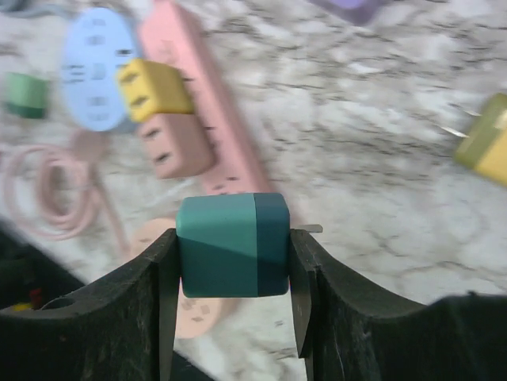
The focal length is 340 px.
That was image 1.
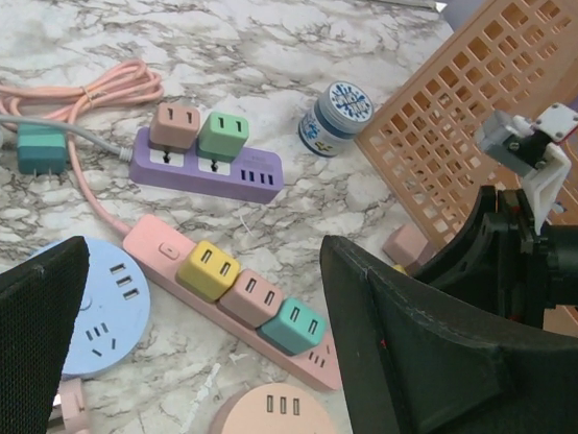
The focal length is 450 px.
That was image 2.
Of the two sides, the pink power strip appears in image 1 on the left.
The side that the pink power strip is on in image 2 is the left.
